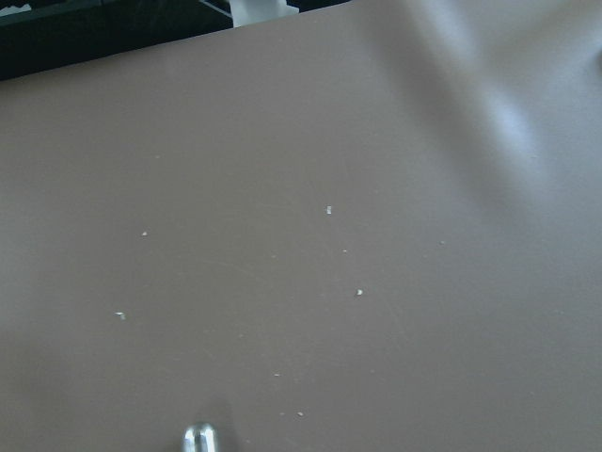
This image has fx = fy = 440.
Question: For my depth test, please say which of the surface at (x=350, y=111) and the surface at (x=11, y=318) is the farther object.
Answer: It would be the surface at (x=350, y=111).

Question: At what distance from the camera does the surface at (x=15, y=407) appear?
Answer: The camera is 29.6 cm from the surface at (x=15, y=407).

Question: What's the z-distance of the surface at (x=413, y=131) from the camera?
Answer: Approximately 38.9 cm.

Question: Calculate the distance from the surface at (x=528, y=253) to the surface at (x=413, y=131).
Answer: roughly 14.0 cm

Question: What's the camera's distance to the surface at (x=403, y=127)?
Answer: It's about 38.9 cm away.

